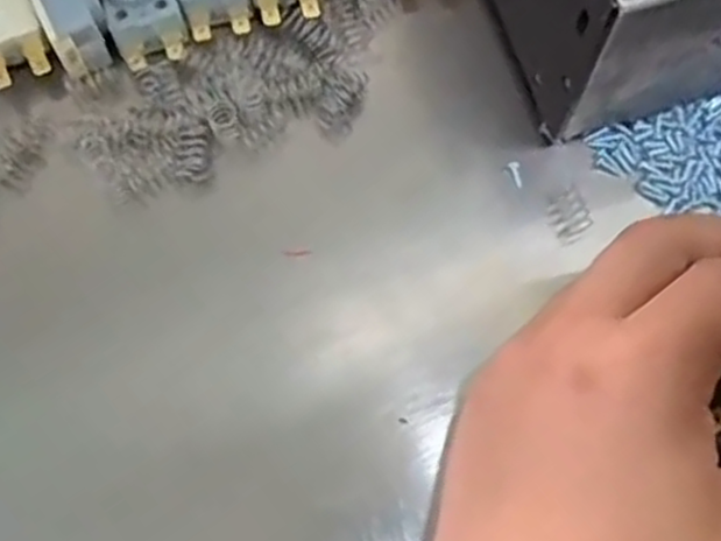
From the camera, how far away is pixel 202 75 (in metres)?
0.31

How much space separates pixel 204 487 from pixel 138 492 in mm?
35

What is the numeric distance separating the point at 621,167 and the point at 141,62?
7.04 inches

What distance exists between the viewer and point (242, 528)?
1.402 ft

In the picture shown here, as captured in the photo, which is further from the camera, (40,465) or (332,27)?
(40,465)

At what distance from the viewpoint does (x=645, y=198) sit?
0.30 meters

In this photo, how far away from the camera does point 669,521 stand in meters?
0.20

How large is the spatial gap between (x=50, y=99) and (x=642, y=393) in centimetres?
24.6

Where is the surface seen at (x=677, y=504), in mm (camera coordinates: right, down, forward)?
(76, 56, 200)

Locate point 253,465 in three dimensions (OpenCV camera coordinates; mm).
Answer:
(-56, 103, 434)

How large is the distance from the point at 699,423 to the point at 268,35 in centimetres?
20.5

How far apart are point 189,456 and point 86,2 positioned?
222mm

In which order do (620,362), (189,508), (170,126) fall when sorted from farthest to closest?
(189,508), (170,126), (620,362)

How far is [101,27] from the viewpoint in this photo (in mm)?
309

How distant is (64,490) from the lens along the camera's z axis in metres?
0.38

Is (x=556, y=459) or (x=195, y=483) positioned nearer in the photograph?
(x=556, y=459)

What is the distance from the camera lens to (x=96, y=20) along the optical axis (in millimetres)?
306

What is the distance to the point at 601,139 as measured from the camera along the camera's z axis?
1.009ft

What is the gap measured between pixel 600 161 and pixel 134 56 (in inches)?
6.86

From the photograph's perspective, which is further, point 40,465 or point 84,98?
point 40,465

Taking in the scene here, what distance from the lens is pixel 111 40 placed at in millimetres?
314

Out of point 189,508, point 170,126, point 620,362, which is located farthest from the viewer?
point 189,508

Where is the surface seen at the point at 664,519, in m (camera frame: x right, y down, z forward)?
(0.073, 0.060, 0.200)
